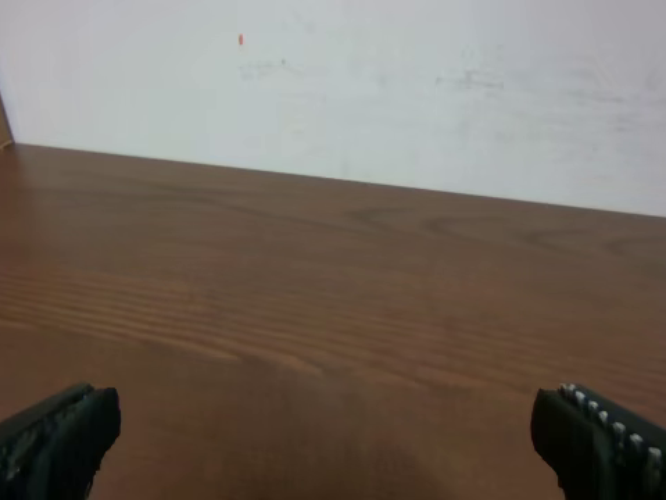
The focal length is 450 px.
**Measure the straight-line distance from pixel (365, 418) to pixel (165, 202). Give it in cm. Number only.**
37

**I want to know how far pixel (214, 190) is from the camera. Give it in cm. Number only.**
57

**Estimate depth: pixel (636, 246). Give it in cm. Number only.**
51

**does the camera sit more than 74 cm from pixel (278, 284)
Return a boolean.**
false

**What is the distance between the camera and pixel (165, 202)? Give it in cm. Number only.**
53

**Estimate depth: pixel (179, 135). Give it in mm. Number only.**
616

